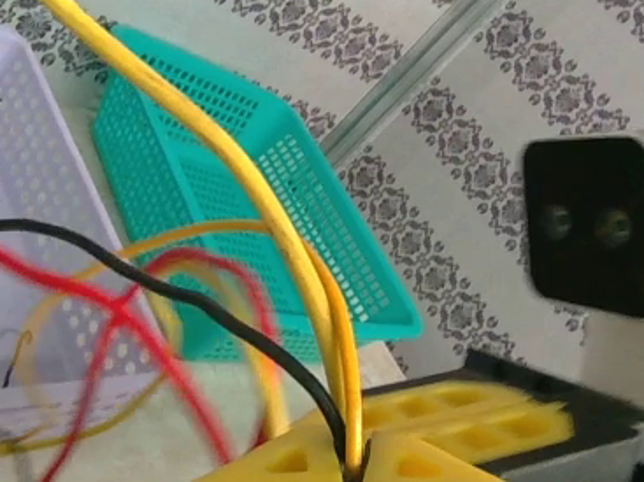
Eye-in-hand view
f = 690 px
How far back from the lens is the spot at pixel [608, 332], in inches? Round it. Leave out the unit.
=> 7
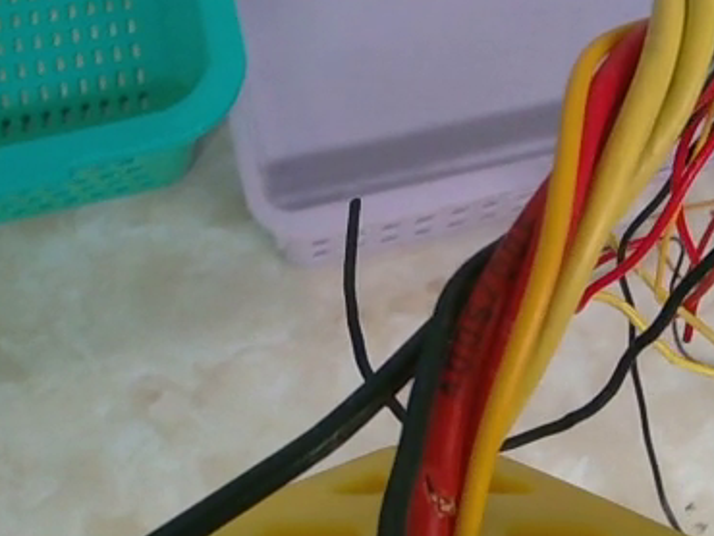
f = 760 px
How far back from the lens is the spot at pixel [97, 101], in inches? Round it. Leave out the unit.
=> 15
